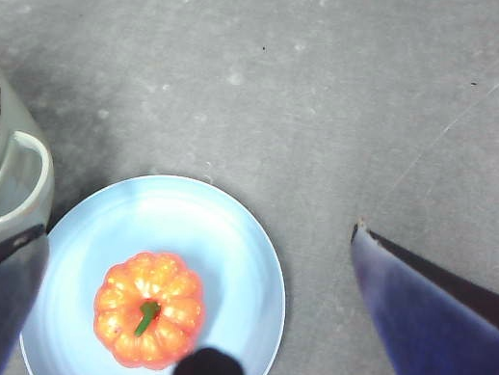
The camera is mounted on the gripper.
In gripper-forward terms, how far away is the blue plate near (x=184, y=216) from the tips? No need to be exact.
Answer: I'd say 0.22 meters.
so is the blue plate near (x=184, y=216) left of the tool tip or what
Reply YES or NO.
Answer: YES
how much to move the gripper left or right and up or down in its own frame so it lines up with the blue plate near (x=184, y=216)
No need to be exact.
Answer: Go 0.01 meters to the left and 0.12 meters down.
